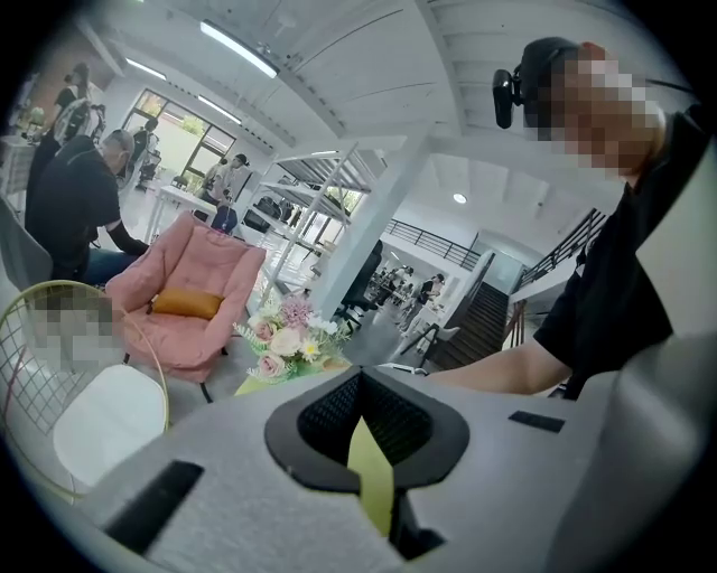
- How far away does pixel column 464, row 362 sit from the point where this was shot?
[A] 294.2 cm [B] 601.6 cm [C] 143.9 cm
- A
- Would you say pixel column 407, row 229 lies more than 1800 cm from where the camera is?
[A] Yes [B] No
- B
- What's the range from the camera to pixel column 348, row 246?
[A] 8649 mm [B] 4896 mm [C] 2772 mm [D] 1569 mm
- D
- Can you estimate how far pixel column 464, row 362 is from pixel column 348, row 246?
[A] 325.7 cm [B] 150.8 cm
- A
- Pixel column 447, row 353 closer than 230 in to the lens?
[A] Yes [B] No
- A
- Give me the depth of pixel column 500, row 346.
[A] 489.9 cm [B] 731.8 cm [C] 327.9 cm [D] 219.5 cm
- C
